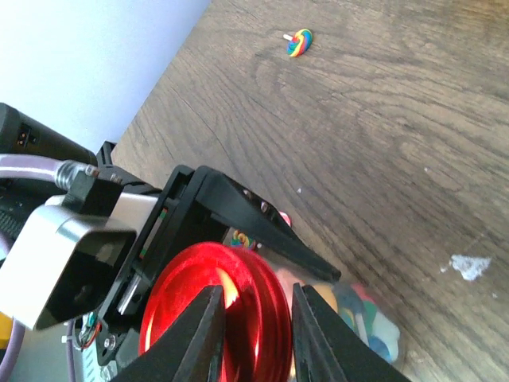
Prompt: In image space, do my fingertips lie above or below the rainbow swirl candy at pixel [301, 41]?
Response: below

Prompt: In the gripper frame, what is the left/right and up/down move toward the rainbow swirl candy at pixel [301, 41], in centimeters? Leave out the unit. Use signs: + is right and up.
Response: +4.1, +7.6

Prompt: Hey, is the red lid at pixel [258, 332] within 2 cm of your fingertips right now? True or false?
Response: true

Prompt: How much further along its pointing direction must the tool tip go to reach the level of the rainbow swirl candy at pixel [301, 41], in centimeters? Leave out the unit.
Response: 25.7

